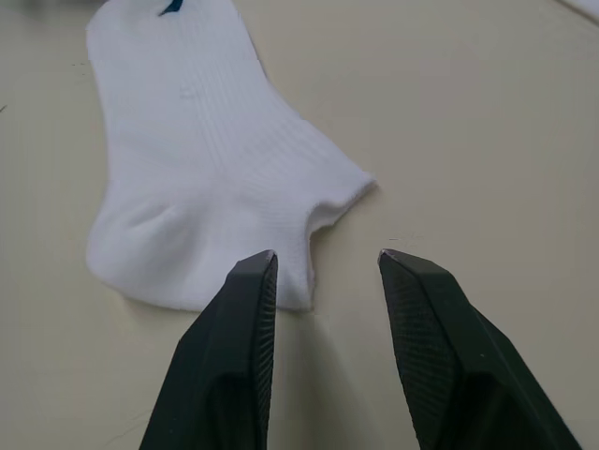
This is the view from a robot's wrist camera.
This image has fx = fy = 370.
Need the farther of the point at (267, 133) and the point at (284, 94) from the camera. The point at (284, 94).
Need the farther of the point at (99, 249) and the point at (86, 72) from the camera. The point at (86, 72).
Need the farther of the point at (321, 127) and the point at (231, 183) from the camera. The point at (321, 127).
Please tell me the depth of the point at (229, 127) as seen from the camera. Roughly 14.2 centimetres.
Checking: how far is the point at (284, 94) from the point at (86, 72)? Roughly 10.4 centimetres.
